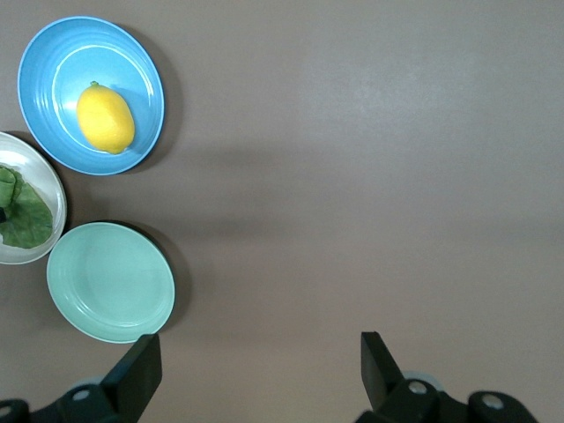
How far are the blue plate at (79, 50) and the mint-green plate at (110, 281) from each other? Report lengths in inches. Answer in JSON. -> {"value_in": 13.0}
Quick one: is the mint-green plate at (110, 281) under 20 inches wide? Answer in JSON. -> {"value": true}
Is the mint-green plate at (110, 281) farther from the camera than the blue plate at (79, 50), or is it the other way around? Answer in JSON. -> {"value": "mint-green plate"}
